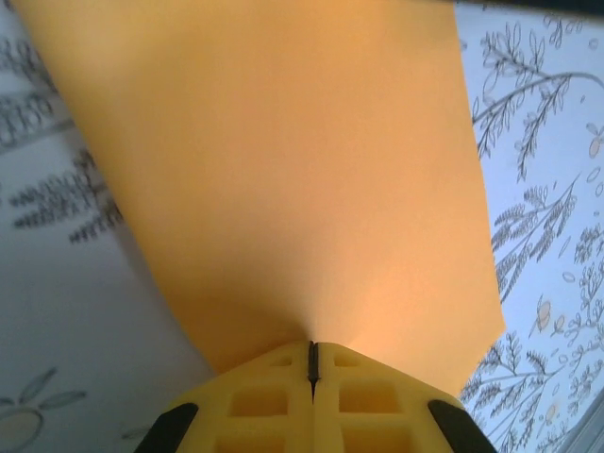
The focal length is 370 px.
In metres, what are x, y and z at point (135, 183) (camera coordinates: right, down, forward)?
(-0.030, -0.008, 0.065)

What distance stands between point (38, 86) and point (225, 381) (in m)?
0.060

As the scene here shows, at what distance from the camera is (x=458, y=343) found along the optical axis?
131 millimetres

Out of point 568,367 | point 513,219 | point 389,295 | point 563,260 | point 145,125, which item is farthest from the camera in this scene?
point 568,367

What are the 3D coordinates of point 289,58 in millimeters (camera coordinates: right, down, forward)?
(-3, -35, 76)

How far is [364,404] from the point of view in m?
0.072

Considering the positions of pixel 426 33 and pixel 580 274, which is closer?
pixel 426 33

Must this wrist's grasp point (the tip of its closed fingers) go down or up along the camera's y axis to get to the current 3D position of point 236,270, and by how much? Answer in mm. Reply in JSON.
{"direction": "up", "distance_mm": 25}

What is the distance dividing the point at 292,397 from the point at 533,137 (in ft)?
0.400

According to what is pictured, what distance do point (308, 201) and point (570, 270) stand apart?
14.9 centimetres

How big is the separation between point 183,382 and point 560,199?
15.4 centimetres

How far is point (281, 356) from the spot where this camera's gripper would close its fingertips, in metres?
0.015

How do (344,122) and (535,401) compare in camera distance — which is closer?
(344,122)

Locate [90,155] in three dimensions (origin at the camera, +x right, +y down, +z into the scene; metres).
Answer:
(-0.036, -0.012, 0.061)

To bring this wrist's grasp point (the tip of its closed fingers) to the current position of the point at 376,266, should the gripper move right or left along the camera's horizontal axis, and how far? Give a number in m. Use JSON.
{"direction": "right", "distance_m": 0.018}

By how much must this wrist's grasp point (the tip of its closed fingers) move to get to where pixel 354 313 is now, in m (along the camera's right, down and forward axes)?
(0.012, -0.011, 0.007)

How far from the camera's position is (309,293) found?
0.297 feet

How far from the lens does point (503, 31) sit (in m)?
0.109

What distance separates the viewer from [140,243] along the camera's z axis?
68 mm

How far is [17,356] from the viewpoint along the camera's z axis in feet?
0.203

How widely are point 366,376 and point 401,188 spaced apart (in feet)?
0.167

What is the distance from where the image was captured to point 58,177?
6.0 centimetres

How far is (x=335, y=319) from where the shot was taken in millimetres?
97

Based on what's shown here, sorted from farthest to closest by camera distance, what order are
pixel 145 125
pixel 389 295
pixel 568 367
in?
pixel 568 367, pixel 389 295, pixel 145 125

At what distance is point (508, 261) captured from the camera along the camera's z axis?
0.451 feet

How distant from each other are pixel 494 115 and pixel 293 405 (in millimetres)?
104

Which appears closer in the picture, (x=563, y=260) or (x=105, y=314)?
(x=105, y=314)
